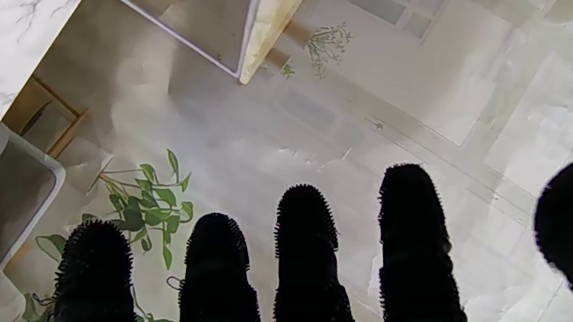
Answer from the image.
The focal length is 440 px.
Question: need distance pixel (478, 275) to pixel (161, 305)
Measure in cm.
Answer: 50.4 centimetres.

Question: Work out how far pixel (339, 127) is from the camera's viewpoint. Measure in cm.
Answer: 70.6 centimetres.

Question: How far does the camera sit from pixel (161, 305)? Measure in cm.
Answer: 70.8 centimetres.

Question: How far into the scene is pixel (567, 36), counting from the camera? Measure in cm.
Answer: 67.5 centimetres.

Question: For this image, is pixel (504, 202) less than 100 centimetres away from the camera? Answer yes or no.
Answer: Yes.

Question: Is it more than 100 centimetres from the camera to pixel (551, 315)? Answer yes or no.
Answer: No.

